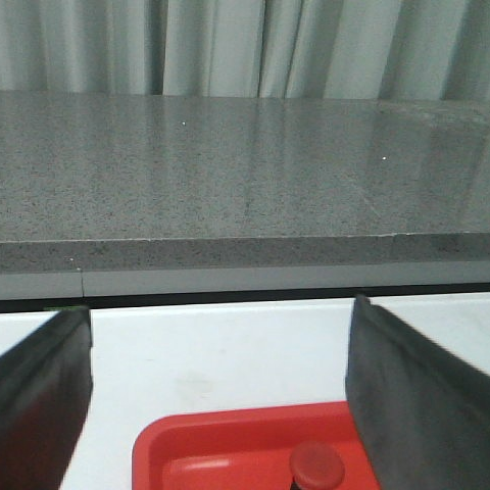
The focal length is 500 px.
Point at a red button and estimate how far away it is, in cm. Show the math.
Pixel: (316, 464)
Edges: (290, 465), (343, 465)
Size in pixels = 343 - 290 = 53 px
Physical size ≈ 3.7 cm
Depth = focal length * physical size / size in pixels = 500 * 3.7 / 53 = 34.9 cm
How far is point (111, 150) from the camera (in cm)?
81.8
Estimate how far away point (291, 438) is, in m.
0.450
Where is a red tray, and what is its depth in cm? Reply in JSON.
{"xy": [235, 449], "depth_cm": 44.3}
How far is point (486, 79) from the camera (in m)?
1.214
